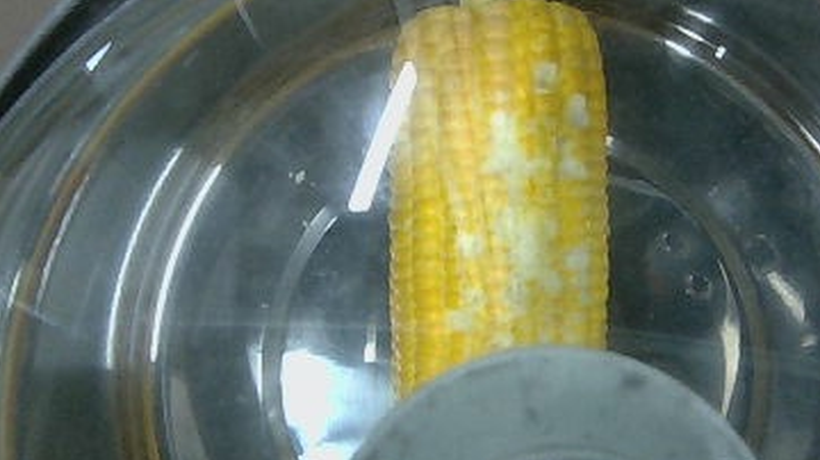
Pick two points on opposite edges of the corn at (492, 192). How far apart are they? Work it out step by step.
True span ≈ 4.9 cm
Edges: (392, 192), (607, 192)
Apparent span = 607 − 392 = 215 px
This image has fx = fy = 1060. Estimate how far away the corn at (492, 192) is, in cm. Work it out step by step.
Depth = focal length × true span / apparent span = 1060 × 4.9 / 215 = 24.2 cm
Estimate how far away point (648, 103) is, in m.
0.263
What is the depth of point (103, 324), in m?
0.221
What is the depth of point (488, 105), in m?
0.230
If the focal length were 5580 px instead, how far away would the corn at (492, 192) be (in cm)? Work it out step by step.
Depth = focal length × true span / apparent span = 5580 × 4.9 / 215 = 127.2 cm
